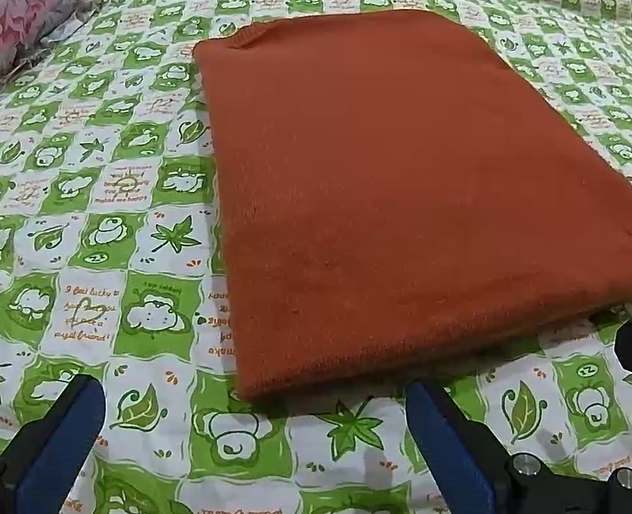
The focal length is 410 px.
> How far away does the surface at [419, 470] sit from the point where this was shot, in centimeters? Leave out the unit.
12.8
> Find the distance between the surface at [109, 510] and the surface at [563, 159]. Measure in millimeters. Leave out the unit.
277
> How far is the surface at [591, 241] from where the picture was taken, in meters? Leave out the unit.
0.173
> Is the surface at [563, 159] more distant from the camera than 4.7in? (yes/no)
Yes.
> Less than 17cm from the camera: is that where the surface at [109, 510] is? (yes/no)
Yes.
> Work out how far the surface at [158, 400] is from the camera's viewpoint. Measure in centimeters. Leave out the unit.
14.3
